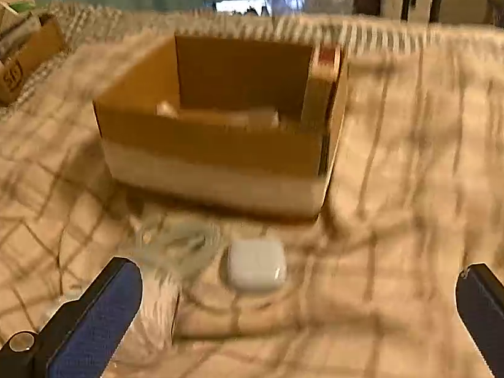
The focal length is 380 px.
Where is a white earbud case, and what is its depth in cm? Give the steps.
Location: (255, 264)
Edge pixels: (225, 267), (286, 263)
Span in pixels = sqrt((286 - 225)**2 + (267 - 263)**2) = 61 px
True span ~ 5.1 cm
Distance from the camera = focal length * true span / span in pixels = 380 * 5.1 / 61 = 31.8 cm
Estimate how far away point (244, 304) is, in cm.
27.4
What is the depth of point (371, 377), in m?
0.191
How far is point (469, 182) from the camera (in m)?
0.375
